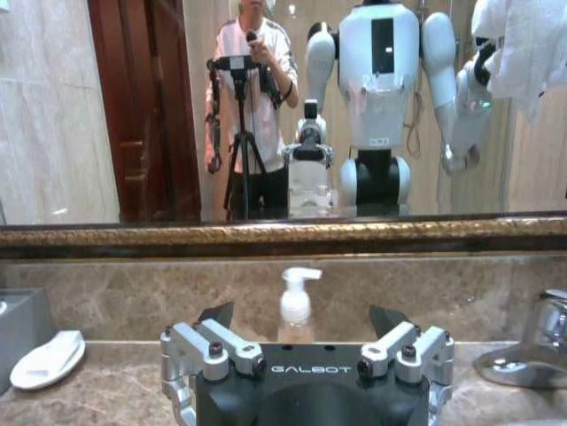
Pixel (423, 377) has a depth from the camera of 12.5 cm.
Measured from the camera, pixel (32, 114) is 79.6 cm away.
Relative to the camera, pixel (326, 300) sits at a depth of 50.6 cm.
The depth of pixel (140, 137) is 173.6 cm.
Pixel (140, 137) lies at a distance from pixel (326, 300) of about 161.7 cm.
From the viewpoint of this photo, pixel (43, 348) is 51.4 cm away.
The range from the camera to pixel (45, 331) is 53.8 cm.
